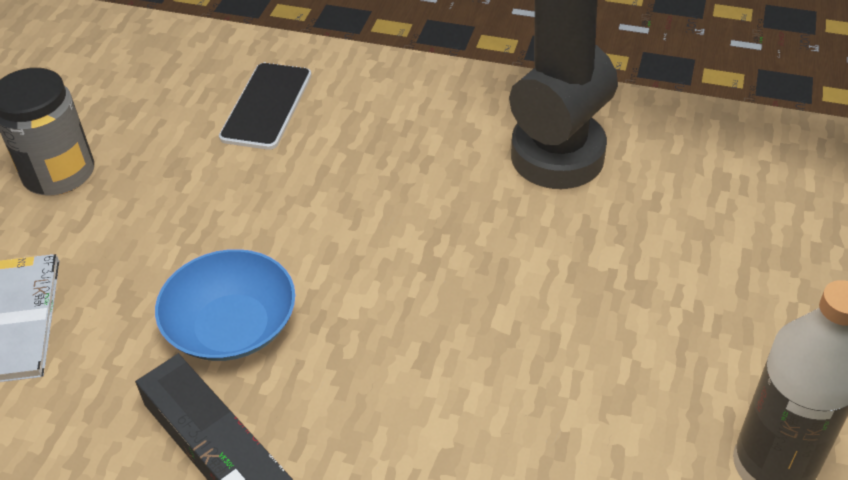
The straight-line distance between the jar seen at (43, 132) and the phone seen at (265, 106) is 0.255 m.
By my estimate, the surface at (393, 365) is 0.950 m from the camera.
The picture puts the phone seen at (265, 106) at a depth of 1.194 m.
